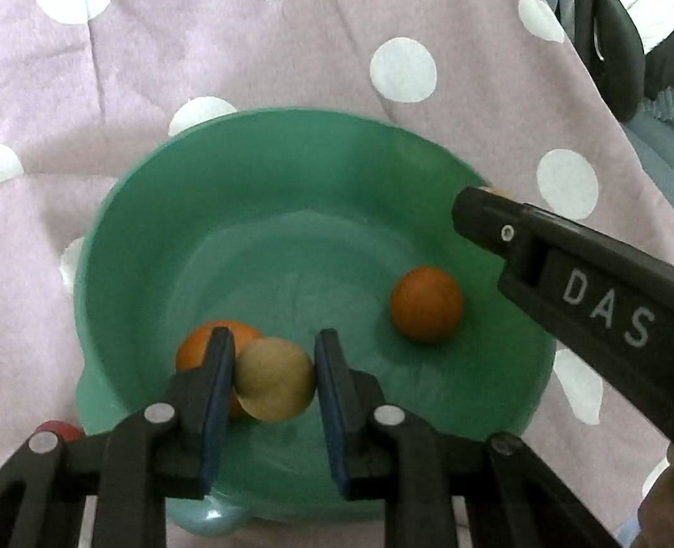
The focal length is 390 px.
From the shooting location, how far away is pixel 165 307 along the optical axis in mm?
186

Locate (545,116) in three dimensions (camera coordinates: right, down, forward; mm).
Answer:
(214, -148, 324)

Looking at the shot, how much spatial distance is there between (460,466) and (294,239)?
0.190 meters

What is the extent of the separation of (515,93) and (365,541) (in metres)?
0.381

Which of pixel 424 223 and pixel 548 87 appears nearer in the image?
pixel 424 223

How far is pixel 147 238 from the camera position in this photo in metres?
0.171

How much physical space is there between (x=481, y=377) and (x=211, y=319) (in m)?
0.145

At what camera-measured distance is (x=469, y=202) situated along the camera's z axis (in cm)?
13.1

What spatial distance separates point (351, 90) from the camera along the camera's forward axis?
341mm

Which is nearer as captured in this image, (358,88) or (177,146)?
(177,146)

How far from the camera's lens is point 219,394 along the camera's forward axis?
8.9cm

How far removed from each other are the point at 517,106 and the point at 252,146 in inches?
10.76

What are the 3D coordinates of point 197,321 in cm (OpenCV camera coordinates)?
(-7.4, 2.7, 19.9)

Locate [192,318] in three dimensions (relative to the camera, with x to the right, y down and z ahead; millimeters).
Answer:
(-77, 25, 198)

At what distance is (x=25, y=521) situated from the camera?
0.039 m

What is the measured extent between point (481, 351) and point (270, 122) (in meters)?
0.170

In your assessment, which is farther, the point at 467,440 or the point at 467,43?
the point at 467,43

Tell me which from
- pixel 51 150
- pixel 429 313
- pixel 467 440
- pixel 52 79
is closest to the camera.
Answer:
pixel 467 440

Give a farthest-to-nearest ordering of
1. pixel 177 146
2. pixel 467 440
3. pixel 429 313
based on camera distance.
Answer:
pixel 429 313 > pixel 177 146 > pixel 467 440

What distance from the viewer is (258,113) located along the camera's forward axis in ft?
0.652

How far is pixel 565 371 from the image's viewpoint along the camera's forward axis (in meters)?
0.259

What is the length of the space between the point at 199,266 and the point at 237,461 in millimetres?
111

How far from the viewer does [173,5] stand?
0.848 ft
